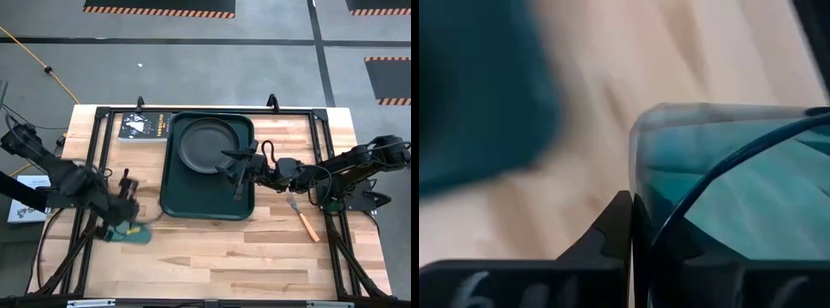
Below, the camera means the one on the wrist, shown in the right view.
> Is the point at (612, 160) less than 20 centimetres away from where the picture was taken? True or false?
false
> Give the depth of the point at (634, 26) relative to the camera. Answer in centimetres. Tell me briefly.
Relative to the camera, the point at (634, 26) sits at a depth of 32.0 centimetres.
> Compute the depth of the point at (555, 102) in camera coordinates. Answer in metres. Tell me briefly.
The point at (555, 102) is at a depth of 0.317 metres.
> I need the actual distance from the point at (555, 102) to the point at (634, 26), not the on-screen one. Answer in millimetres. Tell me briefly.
Between the point at (555, 102) and the point at (634, 26), the distance is 126 millimetres.
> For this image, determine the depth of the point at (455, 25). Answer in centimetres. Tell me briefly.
In camera coordinates, the point at (455, 25) has a depth of 31.8 centimetres.
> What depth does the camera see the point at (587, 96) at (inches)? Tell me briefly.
Looking through the camera, the point at (587, 96) is about 12.5 inches away.
